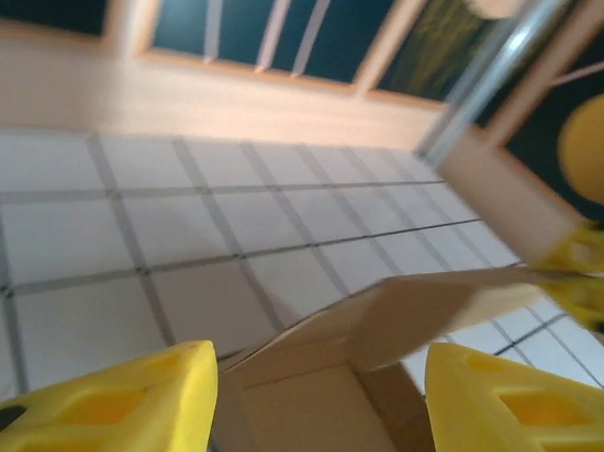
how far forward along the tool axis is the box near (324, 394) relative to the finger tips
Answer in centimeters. 18.9
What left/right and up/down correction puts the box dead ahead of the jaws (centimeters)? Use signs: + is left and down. -0.6, +23.6
